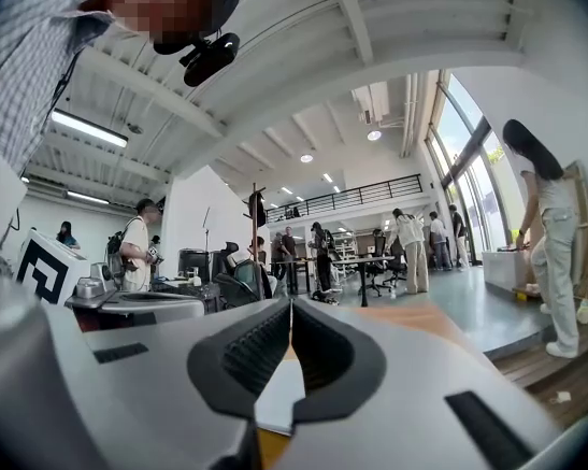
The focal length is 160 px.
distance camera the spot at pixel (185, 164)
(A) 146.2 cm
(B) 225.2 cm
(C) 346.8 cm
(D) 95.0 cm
B
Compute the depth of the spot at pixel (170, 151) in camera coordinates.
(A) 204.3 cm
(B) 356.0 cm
A
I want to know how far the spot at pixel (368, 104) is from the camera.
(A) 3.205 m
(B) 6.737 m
A
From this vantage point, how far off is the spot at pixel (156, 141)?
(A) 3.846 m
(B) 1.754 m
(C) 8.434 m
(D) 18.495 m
B
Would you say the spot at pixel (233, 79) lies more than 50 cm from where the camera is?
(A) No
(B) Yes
B
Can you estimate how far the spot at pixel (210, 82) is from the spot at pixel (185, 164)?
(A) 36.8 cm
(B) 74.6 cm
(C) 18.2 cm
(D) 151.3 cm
D
